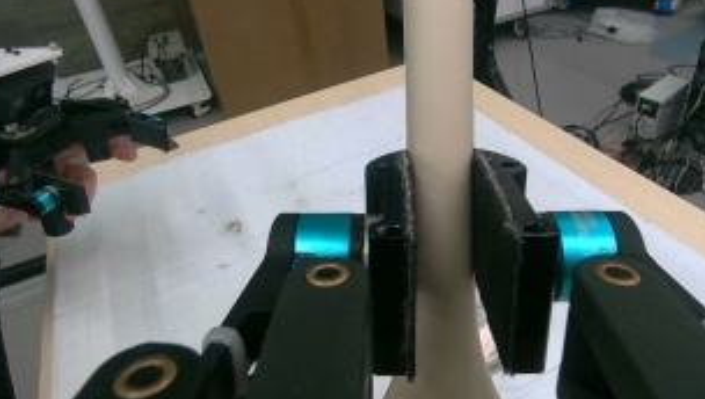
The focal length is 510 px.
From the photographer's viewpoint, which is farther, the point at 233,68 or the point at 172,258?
the point at 233,68

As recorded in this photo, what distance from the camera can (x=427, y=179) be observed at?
97 mm

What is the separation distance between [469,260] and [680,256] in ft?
1.31

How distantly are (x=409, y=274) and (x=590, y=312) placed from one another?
0.03 m

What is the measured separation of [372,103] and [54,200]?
43.3 centimetres

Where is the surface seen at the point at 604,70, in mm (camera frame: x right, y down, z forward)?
(1089, -556, 2078)

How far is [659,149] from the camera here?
1530 mm

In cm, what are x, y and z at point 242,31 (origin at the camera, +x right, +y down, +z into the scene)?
(-44.0, -67.8, 203.3)

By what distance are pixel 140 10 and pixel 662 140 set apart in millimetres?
2344

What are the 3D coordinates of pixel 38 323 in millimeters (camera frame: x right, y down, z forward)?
(-787, 310, 1338)

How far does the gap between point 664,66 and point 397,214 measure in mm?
2441

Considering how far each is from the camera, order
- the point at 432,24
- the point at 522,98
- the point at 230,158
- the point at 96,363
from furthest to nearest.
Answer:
1. the point at 522,98
2. the point at 230,158
3. the point at 96,363
4. the point at 432,24

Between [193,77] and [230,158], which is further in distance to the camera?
[193,77]

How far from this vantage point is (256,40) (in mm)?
2070

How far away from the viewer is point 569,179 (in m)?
0.51

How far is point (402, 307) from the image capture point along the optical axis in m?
0.07

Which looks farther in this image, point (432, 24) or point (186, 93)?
point (186, 93)

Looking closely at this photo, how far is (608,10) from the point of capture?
2.49m

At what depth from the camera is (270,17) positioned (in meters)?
2.04

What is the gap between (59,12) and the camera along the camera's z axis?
247.1cm

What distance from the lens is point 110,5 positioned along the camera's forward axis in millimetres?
2414

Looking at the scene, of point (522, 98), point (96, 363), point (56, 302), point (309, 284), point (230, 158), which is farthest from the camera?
point (522, 98)

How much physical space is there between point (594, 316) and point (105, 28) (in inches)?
95.28
